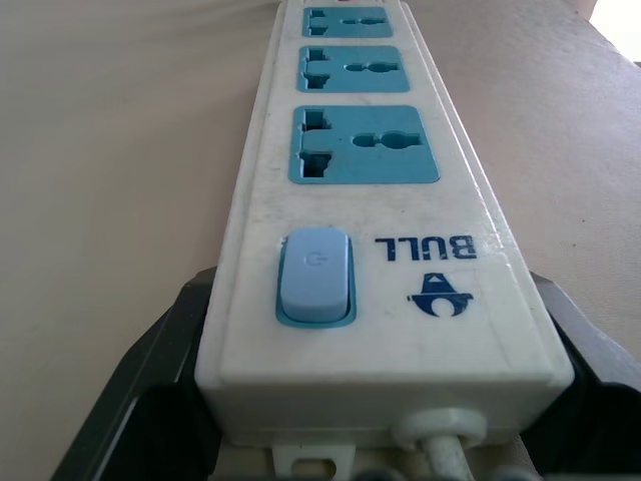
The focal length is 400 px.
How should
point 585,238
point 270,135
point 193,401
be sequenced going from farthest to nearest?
point 585,238, point 270,135, point 193,401

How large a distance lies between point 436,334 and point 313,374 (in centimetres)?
2.0

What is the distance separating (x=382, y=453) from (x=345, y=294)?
36 millimetres

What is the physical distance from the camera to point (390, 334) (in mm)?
62

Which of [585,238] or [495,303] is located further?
[585,238]

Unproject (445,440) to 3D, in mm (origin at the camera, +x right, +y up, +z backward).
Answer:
(20, -31, -62)

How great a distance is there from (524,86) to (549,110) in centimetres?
2.2

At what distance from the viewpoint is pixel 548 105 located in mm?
180

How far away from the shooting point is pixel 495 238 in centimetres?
7.4

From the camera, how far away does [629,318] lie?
10.3 centimetres

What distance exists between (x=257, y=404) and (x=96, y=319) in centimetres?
6.3

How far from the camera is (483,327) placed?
63 millimetres

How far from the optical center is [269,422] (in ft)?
0.220

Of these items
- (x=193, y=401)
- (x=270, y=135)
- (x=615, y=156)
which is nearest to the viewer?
(x=193, y=401)

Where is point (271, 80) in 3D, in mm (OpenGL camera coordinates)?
(-15, 49, -120)

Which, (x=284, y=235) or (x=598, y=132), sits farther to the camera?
(x=598, y=132)

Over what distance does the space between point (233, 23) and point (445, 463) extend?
26.3 cm

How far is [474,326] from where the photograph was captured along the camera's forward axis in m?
0.063

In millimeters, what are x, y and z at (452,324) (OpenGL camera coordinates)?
(21, -13, -63)

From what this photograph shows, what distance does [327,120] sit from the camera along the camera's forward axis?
4.02 inches

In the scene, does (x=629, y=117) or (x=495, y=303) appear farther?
(x=629, y=117)

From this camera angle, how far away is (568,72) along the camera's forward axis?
200mm

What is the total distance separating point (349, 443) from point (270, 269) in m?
0.036
